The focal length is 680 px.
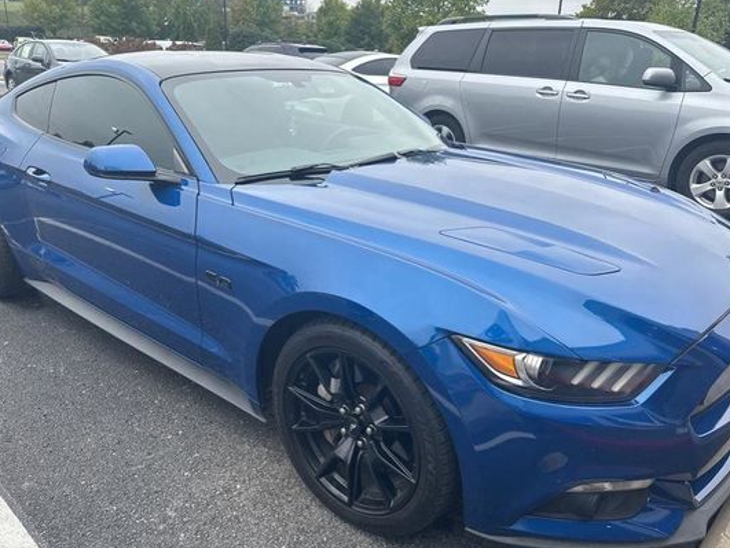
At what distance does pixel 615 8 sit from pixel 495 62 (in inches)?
1706

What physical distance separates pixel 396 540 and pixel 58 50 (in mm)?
15878

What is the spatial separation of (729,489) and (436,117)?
19.9 ft

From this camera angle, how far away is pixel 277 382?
7.80ft

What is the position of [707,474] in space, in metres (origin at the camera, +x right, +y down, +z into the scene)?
(1.01, 0.59, 2.02)

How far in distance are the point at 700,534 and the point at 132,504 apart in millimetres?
1838

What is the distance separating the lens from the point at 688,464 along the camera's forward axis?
6.07ft

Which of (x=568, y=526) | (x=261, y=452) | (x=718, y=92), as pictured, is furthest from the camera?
(x=718, y=92)

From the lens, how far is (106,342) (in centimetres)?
366

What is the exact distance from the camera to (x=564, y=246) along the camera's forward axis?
2.15m

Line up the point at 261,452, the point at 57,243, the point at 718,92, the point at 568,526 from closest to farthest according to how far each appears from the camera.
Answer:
the point at 568,526, the point at 261,452, the point at 57,243, the point at 718,92

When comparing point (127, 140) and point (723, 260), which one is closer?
point (723, 260)

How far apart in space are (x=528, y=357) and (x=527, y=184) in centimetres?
117

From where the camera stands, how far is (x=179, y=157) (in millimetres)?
2768

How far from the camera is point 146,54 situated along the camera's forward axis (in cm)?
353

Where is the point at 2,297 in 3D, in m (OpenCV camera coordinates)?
(-2.23, 0.14, 4.15)

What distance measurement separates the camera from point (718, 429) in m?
1.91

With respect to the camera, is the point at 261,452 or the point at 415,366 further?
the point at 261,452

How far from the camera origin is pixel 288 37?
61071 mm

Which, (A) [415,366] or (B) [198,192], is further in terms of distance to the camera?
(B) [198,192]

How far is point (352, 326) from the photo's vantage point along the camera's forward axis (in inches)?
82.3

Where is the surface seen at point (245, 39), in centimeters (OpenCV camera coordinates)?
(-929, -1826, 5243)

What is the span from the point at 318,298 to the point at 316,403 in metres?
0.39
